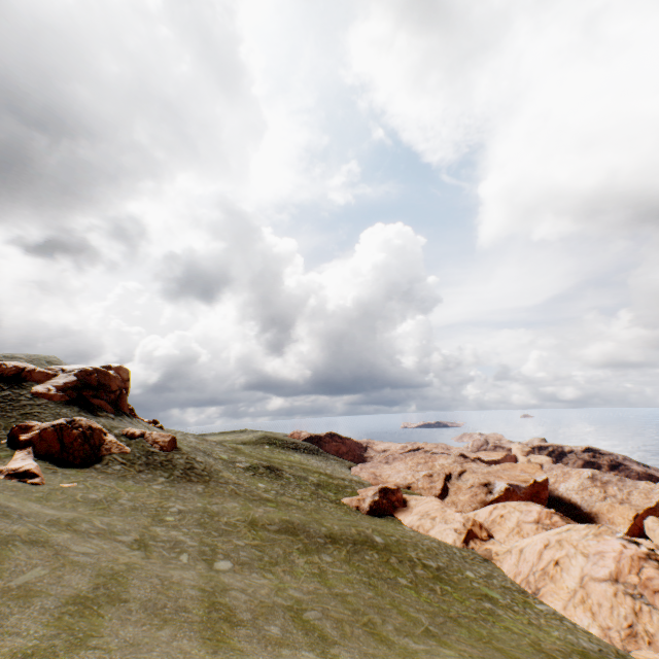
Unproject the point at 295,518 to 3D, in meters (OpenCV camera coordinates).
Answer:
(-2.84, 15.58, 27.17)

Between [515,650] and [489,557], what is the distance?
1840 centimetres

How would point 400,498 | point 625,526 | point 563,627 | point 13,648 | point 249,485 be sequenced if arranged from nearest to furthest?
1. point 13,648
2. point 563,627
3. point 249,485
4. point 400,498
5. point 625,526

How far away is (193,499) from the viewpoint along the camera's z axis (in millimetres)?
25750

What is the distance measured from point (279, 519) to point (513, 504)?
31423 millimetres

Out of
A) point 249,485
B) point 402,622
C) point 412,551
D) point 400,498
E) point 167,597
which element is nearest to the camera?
point 167,597

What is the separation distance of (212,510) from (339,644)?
1665cm

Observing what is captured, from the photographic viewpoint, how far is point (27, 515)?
1342 cm

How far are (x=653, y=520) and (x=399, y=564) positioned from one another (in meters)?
59.5

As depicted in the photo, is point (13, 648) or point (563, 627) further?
point (563, 627)

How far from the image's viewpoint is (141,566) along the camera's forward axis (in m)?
12.3

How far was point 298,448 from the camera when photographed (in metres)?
76.6

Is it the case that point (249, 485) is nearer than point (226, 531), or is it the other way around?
point (226, 531)

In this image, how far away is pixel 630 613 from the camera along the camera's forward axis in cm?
2044

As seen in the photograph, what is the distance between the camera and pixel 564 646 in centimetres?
1716

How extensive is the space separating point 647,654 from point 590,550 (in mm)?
6131

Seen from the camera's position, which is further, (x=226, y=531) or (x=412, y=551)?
(x=412, y=551)

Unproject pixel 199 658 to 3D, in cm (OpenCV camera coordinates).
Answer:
(-265, 670, 671)

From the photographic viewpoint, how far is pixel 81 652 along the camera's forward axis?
603cm

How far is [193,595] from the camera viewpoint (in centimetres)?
1077

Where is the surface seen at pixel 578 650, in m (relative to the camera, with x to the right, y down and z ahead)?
(12.92, 16.67, 17.12)

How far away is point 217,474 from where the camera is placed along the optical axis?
33656mm

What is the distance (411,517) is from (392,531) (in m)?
11.0
